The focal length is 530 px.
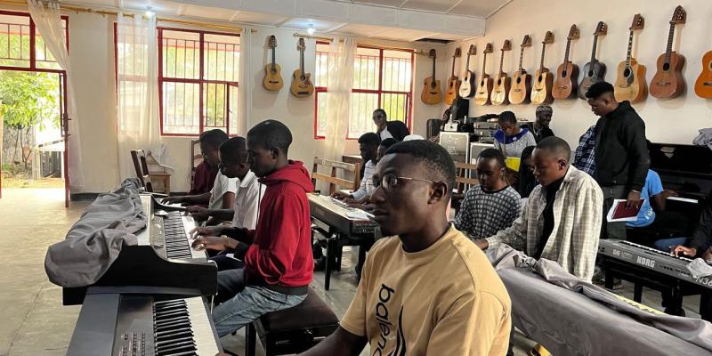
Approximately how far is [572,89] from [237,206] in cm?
592

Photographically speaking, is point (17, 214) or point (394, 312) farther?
point (17, 214)

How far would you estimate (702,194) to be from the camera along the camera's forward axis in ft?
17.1

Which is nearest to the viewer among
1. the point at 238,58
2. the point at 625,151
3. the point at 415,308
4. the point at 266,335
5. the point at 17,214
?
the point at 415,308

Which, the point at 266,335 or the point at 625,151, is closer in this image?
the point at 266,335

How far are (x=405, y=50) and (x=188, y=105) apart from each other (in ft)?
14.6

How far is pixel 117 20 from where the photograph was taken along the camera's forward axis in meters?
8.78

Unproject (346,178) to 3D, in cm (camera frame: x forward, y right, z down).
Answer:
(1031, -18, 1)

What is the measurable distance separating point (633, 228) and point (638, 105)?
7.01 ft

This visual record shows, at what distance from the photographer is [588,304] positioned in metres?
2.24

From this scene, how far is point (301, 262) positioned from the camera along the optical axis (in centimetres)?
260

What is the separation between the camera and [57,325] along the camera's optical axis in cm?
383

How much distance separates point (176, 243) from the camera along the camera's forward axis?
2.71m

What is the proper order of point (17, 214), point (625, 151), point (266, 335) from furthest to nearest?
point (17, 214) → point (625, 151) → point (266, 335)

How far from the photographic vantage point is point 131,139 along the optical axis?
904 cm

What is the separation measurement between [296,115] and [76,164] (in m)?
3.90

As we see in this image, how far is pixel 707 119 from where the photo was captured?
5.89 metres

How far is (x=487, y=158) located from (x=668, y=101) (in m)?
4.02

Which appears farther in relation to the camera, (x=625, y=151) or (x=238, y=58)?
(x=238, y=58)

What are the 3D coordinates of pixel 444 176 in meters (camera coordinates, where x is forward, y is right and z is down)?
(1.40, 0.23, 0.00)

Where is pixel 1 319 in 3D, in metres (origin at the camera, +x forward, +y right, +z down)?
(3.85, -2.58, 1.03)

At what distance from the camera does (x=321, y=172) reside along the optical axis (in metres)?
10.6

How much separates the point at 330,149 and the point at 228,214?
21.2 ft
